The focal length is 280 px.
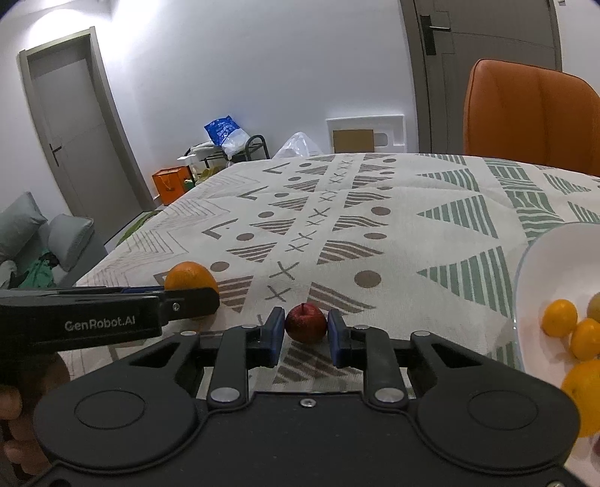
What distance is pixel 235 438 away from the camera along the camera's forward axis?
0.043m

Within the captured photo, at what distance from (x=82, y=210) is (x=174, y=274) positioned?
2.608m

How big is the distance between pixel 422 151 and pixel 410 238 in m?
1.470

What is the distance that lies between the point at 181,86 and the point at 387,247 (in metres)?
2.266

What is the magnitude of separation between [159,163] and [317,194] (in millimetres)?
2626

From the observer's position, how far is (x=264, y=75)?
60.43 inches

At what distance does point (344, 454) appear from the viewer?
40 millimetres

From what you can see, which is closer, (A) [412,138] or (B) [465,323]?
(B) [465,323]

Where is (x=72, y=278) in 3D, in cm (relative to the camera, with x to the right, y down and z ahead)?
(-126.5, 16.7, 110.4)

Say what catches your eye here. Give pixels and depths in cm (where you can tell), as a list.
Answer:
- small red apple (306, 323): 12.9 cm
- larger orange (585, 393)
- white bowl (540, 262): 13.1 cm
- sofa (34, 240)

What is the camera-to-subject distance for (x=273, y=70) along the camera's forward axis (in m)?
1.499

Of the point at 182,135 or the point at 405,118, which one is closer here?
the point at 405,118

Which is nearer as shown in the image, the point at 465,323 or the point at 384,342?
the point at 384,342

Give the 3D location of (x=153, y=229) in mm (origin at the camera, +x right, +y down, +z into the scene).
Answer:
(-221, -27, 358)

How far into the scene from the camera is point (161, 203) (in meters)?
2.543

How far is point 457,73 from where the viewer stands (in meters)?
1.103

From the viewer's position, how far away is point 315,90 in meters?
1.493

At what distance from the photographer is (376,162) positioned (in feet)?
1.233
